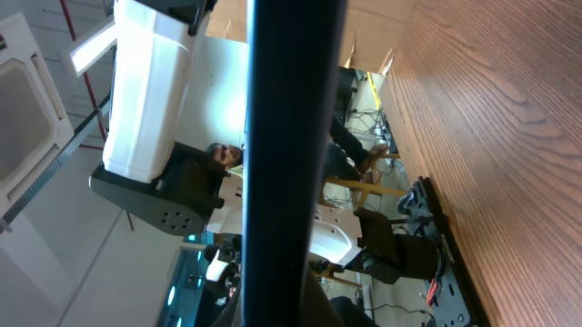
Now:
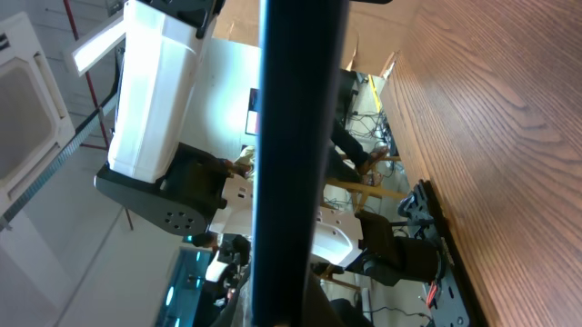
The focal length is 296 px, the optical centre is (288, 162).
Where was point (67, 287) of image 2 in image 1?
[69, 288]
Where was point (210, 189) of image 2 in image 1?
[207, 188]
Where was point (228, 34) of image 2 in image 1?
[225, 32]
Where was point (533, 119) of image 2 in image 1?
[532, 114]
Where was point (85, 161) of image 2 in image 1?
[84, 162]
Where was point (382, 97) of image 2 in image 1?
[381, 94]
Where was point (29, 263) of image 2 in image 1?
[30, 265]
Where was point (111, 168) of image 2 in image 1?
[106, 168]
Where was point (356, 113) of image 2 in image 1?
[355, 111]
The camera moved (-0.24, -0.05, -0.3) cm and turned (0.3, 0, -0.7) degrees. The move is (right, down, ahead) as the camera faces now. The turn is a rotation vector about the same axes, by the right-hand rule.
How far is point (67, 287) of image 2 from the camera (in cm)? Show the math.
Same point in image 1: (69, 288)
Lens distortion: small
Without the rotation = (69, 288) rotated by (-0.3, 0, 0.7) degrees = (67, 287)
Parallax in x = 67 - 67 = 0 px, too small to triangulate
Depth ≈ 324.7 cm
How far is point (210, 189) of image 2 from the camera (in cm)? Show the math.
Same point in image 1: (207, 188)
Lens distortion: small
Without the rotation = (207, 188) rotated by (-0.3, 0, 0.7) degrees = (207, 189)
Parallax in x = 207 - 210 = -3 px, too small to triangulate
Depth ≈ 34.7 cm
